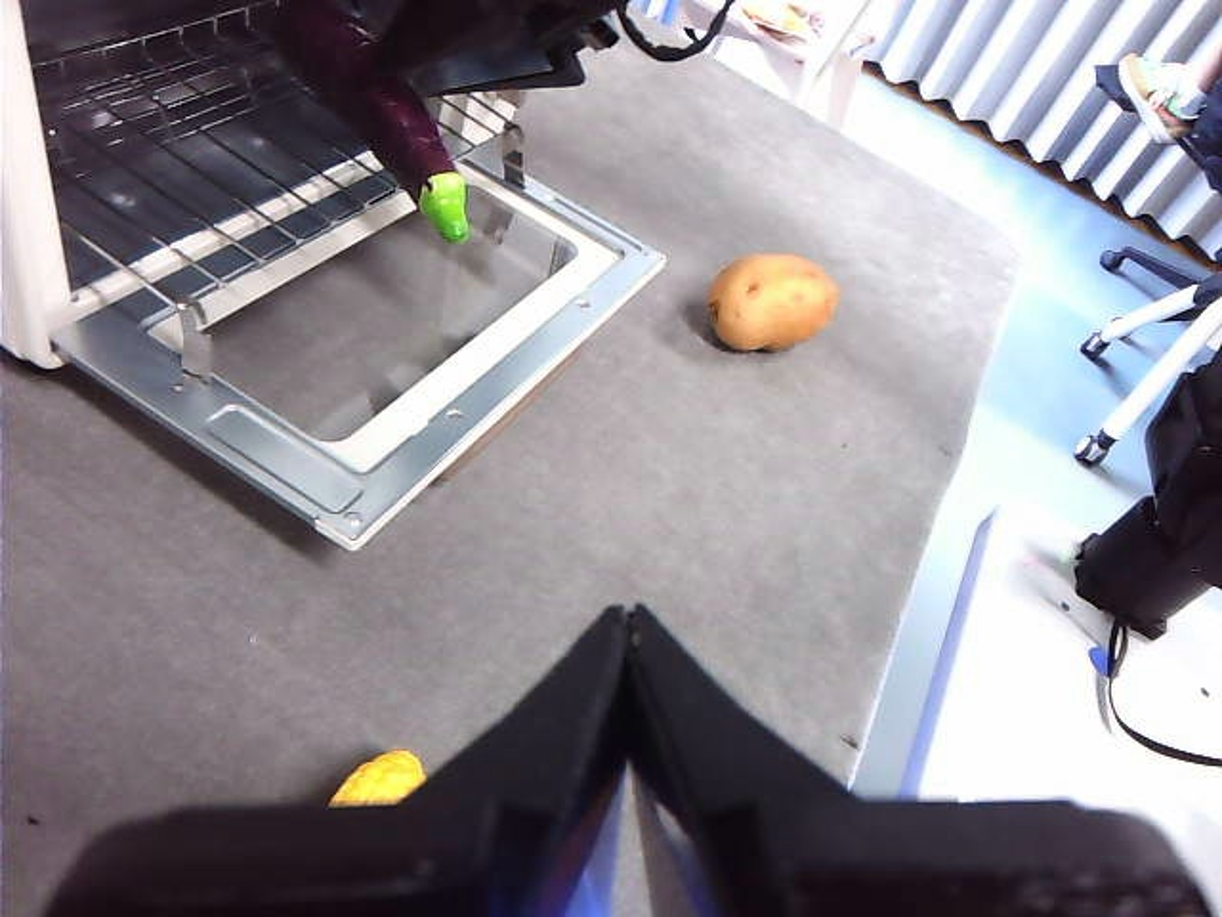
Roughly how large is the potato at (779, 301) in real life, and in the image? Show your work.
Actual size ~ 8.7 cm
Endpoints: (707, 301), (837, 301)
Size in pixels = 837 - 707 = 130 px
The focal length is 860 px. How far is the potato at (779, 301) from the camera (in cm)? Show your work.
Depth = focal length * actual size / size in pixels = 860 * 8.7 / 130 = 57.6 cm
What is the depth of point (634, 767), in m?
0.114
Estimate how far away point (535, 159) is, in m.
0.653
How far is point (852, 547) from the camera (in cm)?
50.0
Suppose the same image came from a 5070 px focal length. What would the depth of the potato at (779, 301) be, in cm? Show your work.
Depth = focal length * actual size / size in pixels = 5070 * 8.7 / 130 = 339.3 cm
